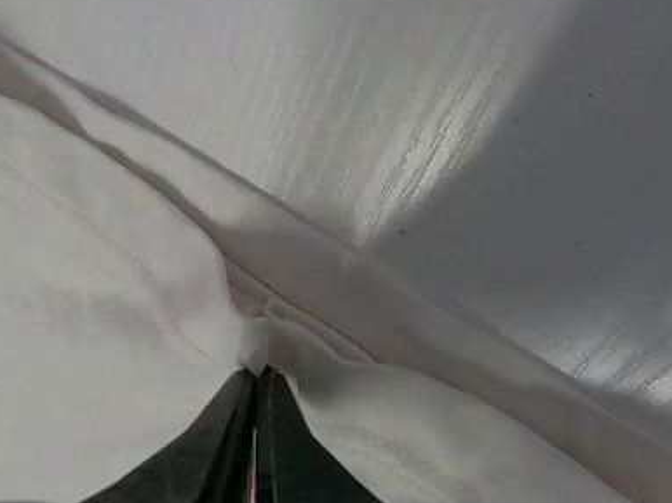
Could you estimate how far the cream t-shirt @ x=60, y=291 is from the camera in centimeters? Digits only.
19.3
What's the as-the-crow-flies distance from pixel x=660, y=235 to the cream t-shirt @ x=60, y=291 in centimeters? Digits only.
15.4
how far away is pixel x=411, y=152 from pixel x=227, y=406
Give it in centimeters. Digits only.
5.8
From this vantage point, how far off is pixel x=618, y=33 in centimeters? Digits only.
10.9
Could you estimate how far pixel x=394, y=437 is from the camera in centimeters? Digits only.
15.0
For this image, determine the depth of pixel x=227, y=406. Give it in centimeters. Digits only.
11.7
